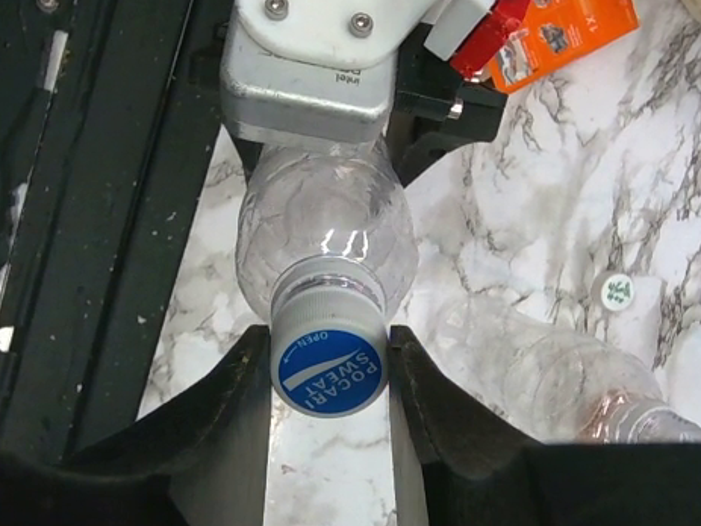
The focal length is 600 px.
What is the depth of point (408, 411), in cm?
9.1
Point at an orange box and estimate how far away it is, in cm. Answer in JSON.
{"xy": [583, 8], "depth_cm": 39.6}
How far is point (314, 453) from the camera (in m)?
0.43
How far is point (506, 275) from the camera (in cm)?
43.8
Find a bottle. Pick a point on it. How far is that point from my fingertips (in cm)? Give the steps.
Where the fingertips would meet: at (332, 339), depth ~ 14.9 cm
Bottle: at (327, 246), depth ~ 17.0 cm
Forward = object depth - fingertip depth = 17.0 - 14.9 = 2.1 cm
Right of the fingertips ~ -0.2 cm
Down from the fingertips ~ -2.4 cm
Straight-line distance = sqrt(forward**2 + right**2 + down**2) = sqrt(2.1**2 + (-0.2)**2 + (-2.4)**2) = 3.2 cm
